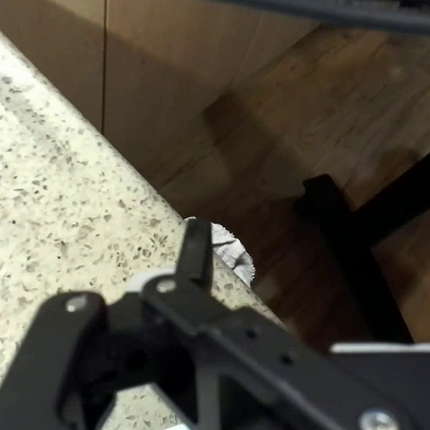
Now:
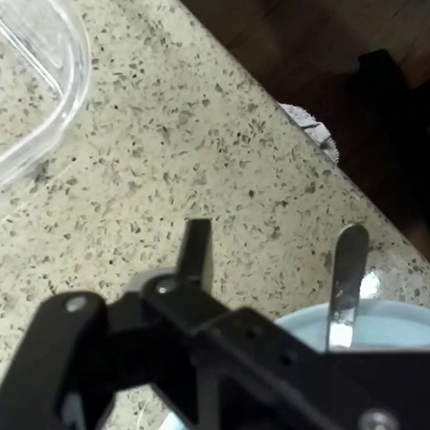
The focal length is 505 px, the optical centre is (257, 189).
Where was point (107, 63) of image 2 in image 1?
[10, 179]
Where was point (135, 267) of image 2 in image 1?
hidden
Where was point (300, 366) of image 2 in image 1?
on the gripper
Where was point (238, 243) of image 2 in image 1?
hidden
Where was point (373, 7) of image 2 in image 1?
[315, 137]
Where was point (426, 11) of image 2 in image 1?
[364, 141]
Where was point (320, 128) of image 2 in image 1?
[235, 244]
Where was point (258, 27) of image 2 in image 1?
[208, 154]
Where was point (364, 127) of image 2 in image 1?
[312, 248]
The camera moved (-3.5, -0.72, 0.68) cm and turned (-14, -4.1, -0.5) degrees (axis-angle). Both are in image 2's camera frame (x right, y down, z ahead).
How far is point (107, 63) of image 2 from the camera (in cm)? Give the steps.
Same point in image 1: (10, 179)
Lens distortion: small
Without the rotation = (10, 179) rotated by (14, 4.1, 0.5) degrees = (46, 53)
Disparity in x = 46 − 107 = -61 px
Pixels from centre = 46 − 257 = -211 px
Depth = (focal length × move right − pixels from centre × move ahead) ÷ disparity = (505 × (-3.5) − (-211) × 0.68) ÷ (-61) = (-1767.5 − (-143.48)) ÷ (-61) = -1624.02 ÷ (-61) = 26.6 cm
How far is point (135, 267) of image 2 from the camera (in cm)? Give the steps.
Same point in image 1: hidden, so can't triangulate
Depth by eye ≈ 25.6 cm
